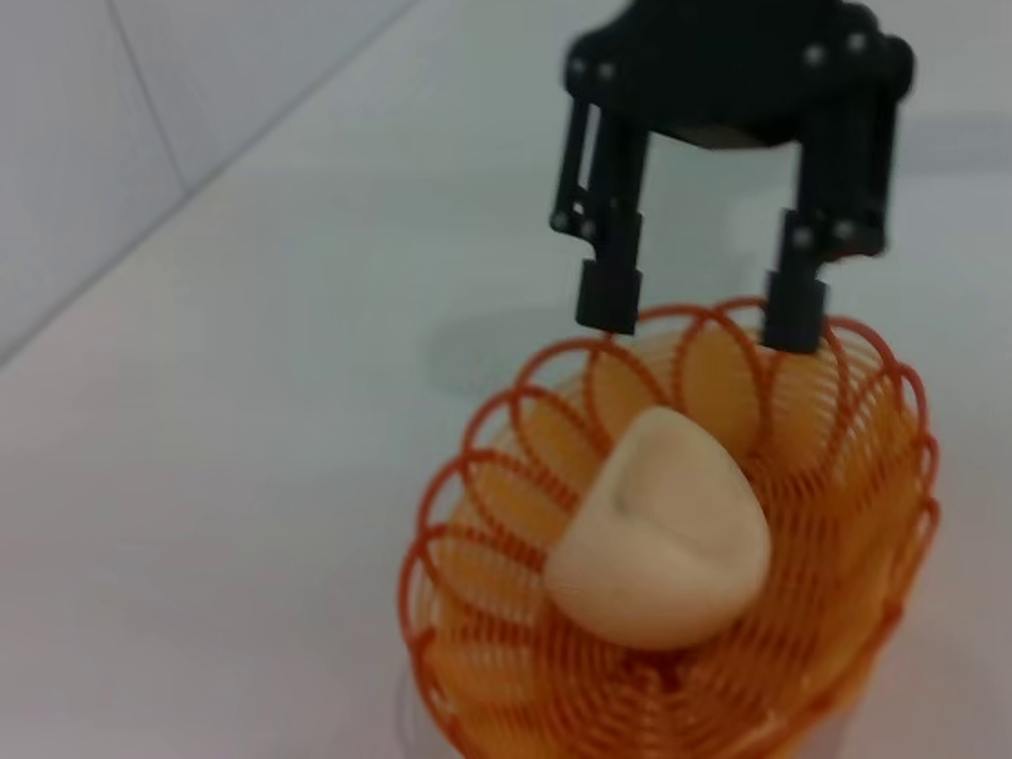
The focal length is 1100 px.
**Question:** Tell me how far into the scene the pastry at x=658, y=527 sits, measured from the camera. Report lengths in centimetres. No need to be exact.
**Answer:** about 28 centimetres

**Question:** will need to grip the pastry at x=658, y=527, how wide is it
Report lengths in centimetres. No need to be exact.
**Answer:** about 5 centimetres

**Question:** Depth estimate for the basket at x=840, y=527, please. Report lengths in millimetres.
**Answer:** about 317 millimetres

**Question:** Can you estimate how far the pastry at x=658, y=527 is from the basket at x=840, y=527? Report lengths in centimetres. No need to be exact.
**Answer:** about 7 centimetres

